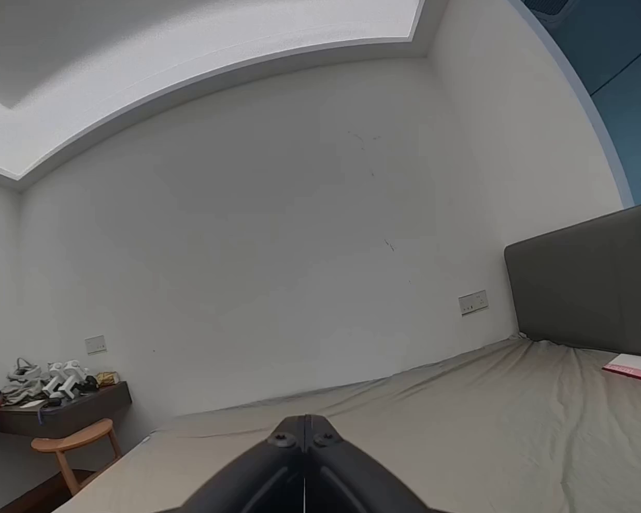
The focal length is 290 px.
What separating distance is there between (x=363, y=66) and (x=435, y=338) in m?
1.69

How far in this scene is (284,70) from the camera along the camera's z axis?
161.3cm

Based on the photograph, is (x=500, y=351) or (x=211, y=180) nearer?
(x=500, y=351)

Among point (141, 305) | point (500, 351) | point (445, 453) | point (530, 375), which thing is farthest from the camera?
point (141, 305)

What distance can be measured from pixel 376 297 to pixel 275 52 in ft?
5.10

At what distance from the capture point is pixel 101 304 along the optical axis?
143.4 centimetres

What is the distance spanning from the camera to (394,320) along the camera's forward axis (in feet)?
4.70

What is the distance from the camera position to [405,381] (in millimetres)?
1239

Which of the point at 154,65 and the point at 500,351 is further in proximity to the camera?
the point at 154,65

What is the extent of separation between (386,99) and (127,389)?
2318mm

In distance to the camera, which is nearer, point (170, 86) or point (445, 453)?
point (445, 453)

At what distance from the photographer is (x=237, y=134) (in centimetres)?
158.0

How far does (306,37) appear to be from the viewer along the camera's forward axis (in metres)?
1.56

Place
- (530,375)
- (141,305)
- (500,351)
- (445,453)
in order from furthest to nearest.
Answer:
(141,305)
(500,351)
(530,375)
(445,453)

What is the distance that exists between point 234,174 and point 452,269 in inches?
50.32

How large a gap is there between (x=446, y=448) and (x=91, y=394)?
5.261ft

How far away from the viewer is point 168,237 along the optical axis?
1.49 meters

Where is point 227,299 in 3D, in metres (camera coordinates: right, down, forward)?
(-0.477, 0.213, 1.443)

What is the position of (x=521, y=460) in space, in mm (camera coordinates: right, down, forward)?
(475, 448, 463)

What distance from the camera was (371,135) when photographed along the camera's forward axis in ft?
5.18

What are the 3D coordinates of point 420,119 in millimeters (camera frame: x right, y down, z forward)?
(598, -827, 1597)

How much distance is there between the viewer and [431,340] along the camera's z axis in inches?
55.78

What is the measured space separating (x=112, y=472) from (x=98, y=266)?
47.98 inches
